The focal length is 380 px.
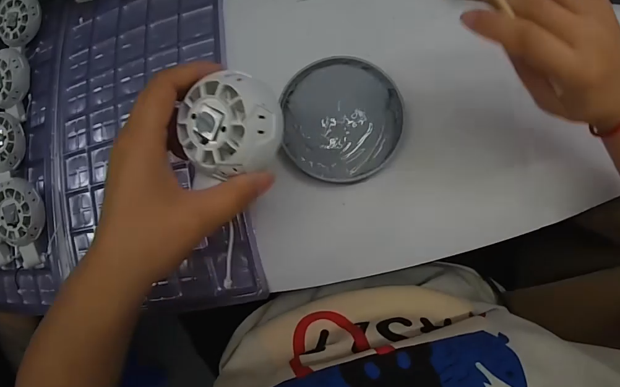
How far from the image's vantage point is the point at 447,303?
33.3 cm

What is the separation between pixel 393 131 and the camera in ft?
0.974

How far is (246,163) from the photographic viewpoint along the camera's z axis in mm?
204

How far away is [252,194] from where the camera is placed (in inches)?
8.48

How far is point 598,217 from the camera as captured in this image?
12.19 inches

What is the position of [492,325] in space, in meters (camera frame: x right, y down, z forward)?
(0.125, 0.101, 0.241)

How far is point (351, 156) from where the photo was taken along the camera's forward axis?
0.963 ft

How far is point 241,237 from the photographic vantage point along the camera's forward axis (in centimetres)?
29.9

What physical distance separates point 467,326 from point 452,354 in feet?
0.123

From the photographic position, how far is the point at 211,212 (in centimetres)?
19.9

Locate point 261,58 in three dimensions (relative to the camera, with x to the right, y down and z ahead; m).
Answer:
(-0.045, -0.113, 0.311)

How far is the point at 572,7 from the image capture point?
0.475 ft

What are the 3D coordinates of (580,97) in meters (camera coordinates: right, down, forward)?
(0.147, -0.051, 0.166)
